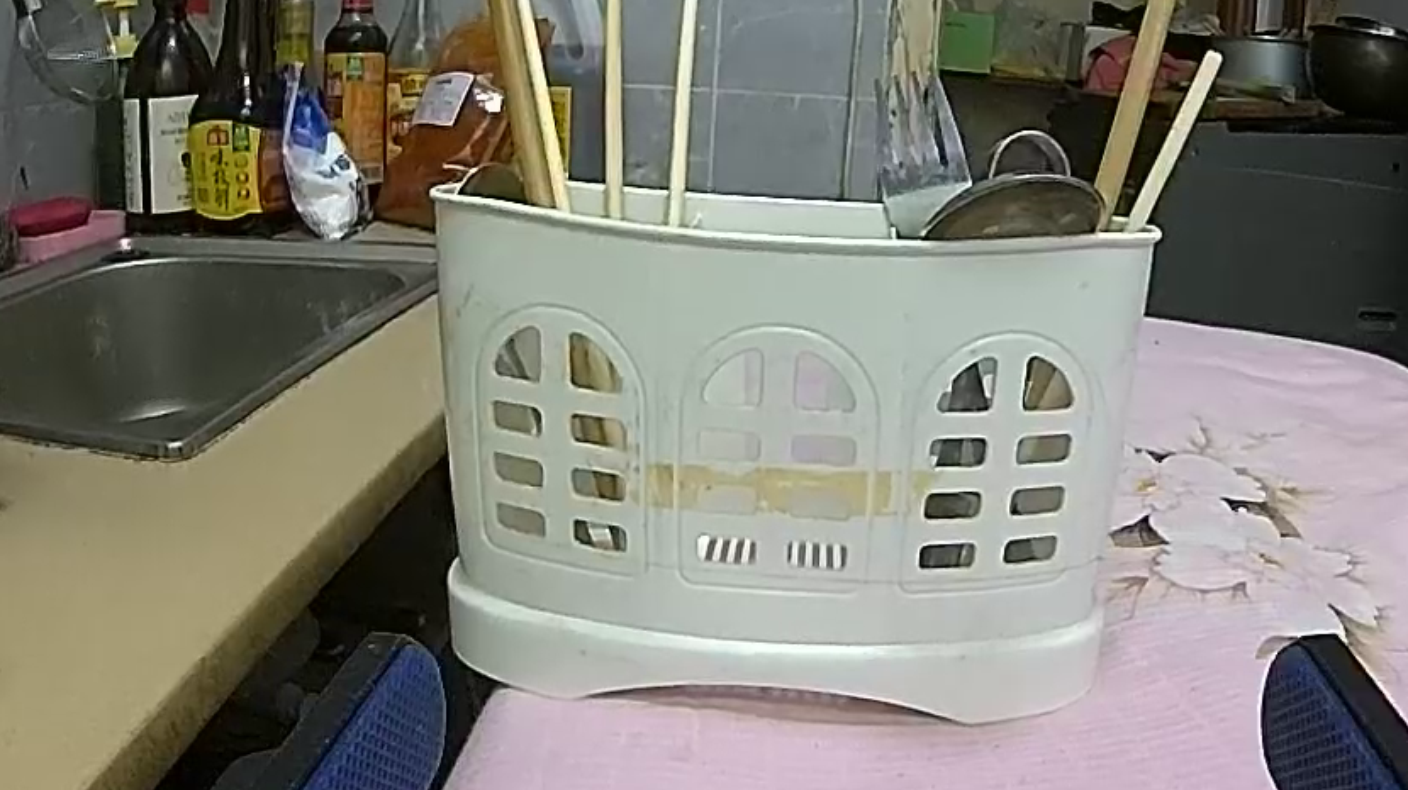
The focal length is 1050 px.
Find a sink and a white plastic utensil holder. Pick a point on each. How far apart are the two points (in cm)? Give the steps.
Sink: at (160, 338), depth ≈ 70.5 cm
White plastic utensil holder: at (796, 439), depth ≈ 24.1 cm
Difference across the image ≈ 53.5 cm
Depth difference = 70.5 - 24.1 = 46.4 cm
Distance = √(difference across the image² + depth difference²) = √(53.5² + 46.4²) = 70.8 cm
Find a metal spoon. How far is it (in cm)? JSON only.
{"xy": [1008, 207], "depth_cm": 23.2}
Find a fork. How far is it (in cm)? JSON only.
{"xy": [915, 151], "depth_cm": 29.9}
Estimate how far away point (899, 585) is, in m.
0.25
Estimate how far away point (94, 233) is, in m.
0.71
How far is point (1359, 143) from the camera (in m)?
1.33
